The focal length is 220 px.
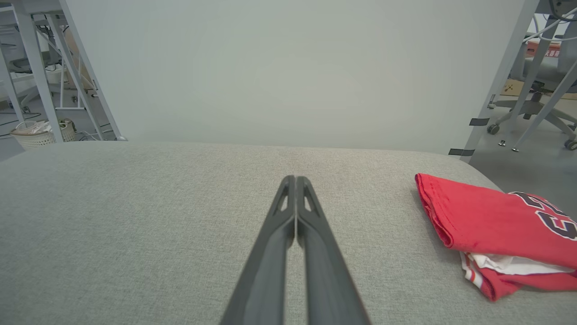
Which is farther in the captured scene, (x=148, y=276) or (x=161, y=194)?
(x=161, y=194)

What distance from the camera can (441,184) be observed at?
1.048 ft

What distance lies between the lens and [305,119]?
2.216ft

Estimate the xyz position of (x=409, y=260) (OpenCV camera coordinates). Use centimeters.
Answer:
(14.0, 11.1, 24.7)

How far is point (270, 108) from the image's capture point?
679 mm

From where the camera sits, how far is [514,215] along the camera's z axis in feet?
0.884

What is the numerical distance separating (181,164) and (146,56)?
0.471 metres

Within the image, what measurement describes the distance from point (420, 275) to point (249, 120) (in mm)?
605

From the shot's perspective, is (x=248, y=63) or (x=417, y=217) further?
(x=248, y=63)

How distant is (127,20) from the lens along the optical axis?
619 mm

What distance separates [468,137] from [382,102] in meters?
0.268

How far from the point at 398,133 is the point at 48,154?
895 mm

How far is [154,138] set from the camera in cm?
83.4

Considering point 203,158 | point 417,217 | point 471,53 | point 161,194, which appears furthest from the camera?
point 471,53

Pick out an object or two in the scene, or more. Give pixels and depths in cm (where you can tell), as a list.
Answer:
- garment [486,220]: 26.0 cm
- office chair [538,106]

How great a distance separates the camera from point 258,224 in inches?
11.41

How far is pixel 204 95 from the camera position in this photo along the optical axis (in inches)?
27.53

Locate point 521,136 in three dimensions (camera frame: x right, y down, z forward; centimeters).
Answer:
(150.4, -16.7, 134.2)
